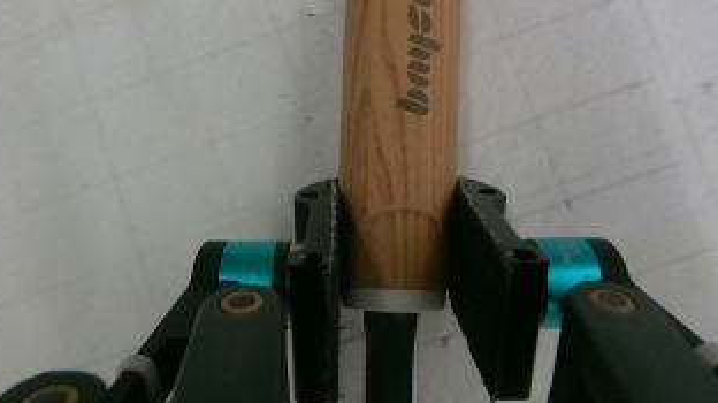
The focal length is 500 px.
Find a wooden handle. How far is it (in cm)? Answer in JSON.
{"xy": [399, 162], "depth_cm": 8.0}
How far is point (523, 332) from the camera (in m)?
0.067
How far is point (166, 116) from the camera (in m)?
0.117
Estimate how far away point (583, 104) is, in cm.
11.1
